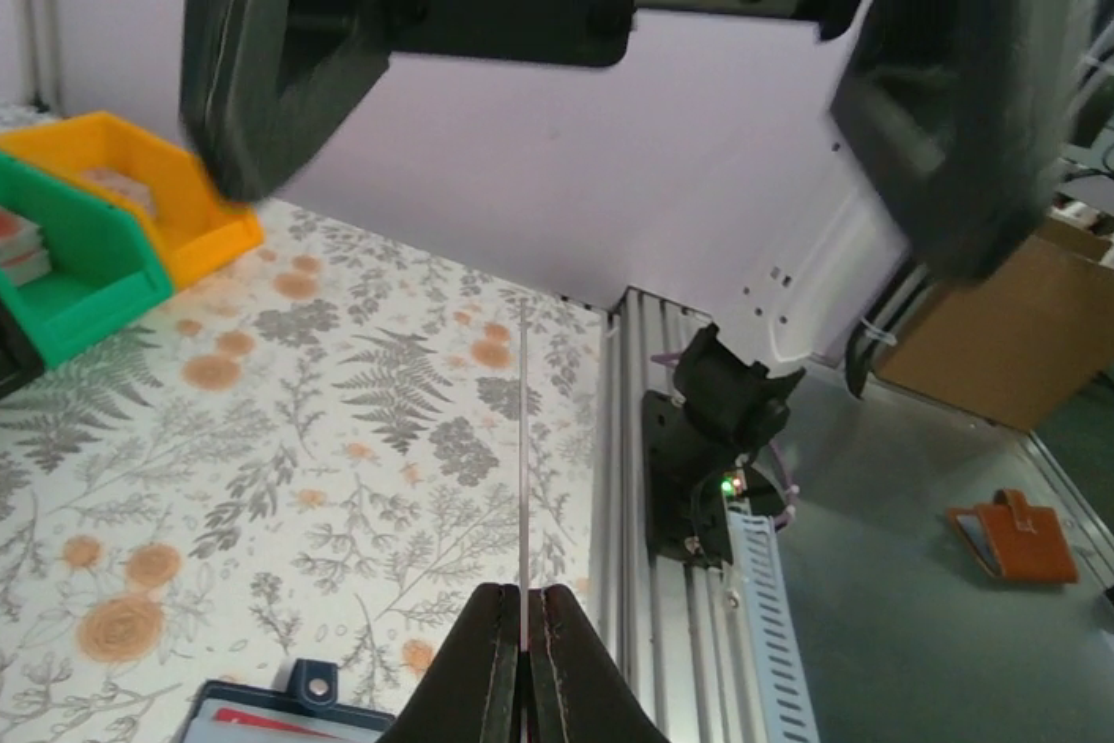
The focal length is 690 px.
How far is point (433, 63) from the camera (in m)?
0.728
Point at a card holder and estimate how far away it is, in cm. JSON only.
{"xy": [1009, 529], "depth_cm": 64.7}
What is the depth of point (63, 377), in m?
0.477
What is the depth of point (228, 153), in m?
0.082
